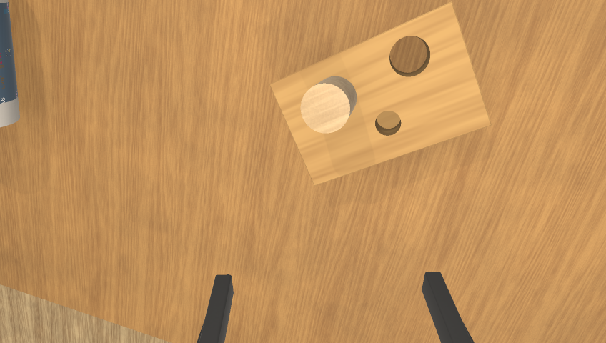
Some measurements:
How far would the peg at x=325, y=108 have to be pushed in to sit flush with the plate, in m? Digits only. 0.032
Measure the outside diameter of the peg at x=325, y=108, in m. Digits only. 0.022
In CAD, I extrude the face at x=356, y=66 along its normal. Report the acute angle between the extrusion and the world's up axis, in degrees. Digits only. 0
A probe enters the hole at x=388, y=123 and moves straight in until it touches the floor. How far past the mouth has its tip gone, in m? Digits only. 0.016
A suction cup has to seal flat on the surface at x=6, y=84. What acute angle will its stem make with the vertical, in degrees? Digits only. 76
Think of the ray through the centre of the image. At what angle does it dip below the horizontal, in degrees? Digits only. 67
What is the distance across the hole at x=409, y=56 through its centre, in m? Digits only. 0.019
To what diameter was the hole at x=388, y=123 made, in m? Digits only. 0.013
